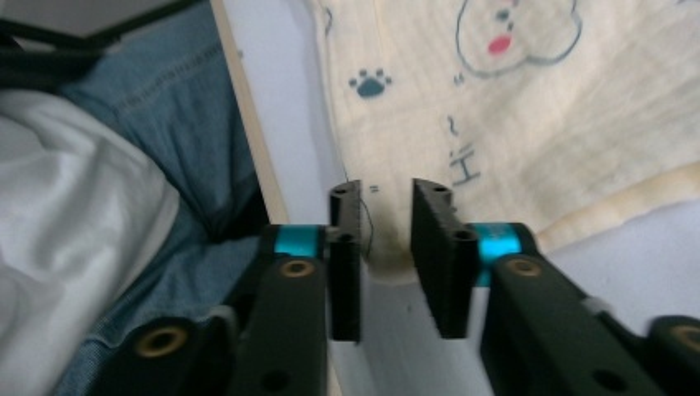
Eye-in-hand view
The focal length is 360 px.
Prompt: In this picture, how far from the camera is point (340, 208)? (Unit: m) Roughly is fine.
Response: Looks like 0.09 metres.

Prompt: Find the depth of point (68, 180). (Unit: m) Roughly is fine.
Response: Its depth is about 0.22 metres.

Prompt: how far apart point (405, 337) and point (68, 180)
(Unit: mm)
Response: Approximately 229 millimetres.

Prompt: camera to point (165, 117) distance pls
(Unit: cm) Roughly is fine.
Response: 30 centimetres.

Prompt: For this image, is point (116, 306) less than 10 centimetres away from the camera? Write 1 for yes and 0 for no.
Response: 0

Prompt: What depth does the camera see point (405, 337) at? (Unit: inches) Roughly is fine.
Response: It's roughly 4 inches from the lens.

